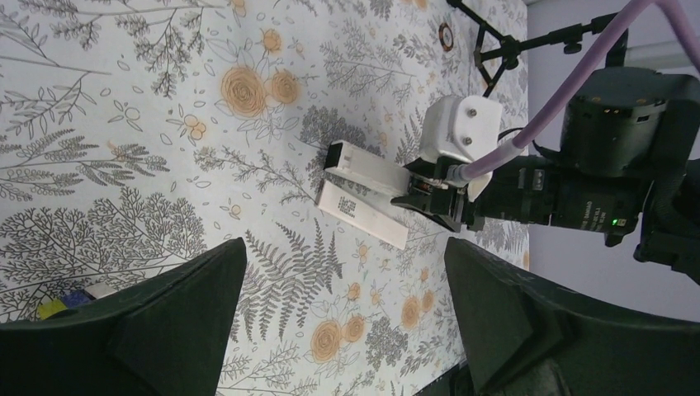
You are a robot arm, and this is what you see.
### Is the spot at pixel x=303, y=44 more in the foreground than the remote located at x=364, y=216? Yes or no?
yes

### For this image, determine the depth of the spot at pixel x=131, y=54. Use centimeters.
about 22.1cm

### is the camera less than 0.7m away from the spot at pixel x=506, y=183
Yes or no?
yes

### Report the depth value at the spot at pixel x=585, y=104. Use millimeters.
about 218mm

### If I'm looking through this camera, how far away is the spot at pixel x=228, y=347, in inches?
about 10.6in

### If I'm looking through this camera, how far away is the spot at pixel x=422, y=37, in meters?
about 0.474m

